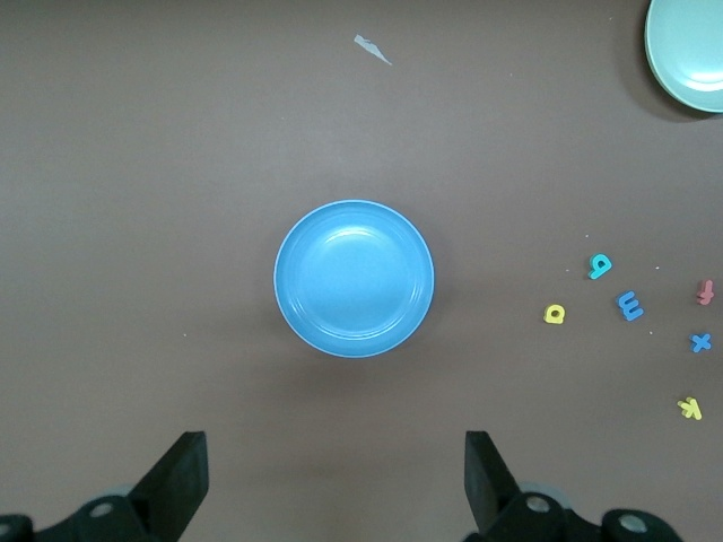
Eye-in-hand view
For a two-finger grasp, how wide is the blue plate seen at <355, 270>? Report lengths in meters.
0.196 m

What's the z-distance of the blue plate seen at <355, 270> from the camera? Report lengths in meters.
0.557 m

